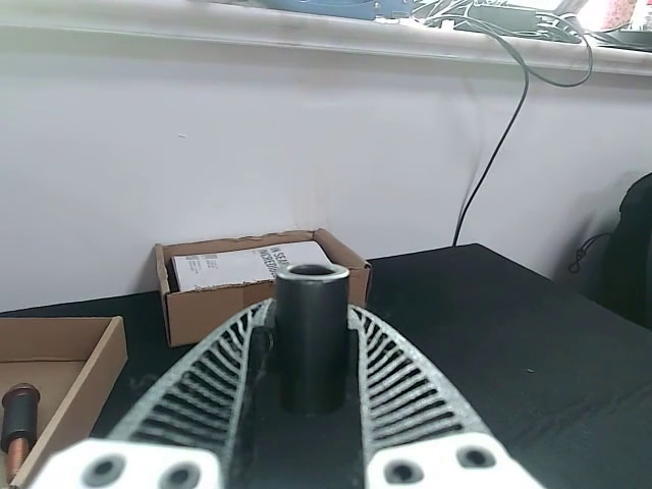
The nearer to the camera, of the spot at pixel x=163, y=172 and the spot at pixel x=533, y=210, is the spot at pixel x=163, y=172.
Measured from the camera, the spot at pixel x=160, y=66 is 42 cm away.
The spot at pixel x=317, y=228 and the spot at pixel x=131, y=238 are 21 cm apart.
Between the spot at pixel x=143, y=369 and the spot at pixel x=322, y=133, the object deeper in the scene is the spot at pixel x=322, y=133.
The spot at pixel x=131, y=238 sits 47 cm from the camera.
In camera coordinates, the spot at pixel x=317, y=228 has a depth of 56 cm.
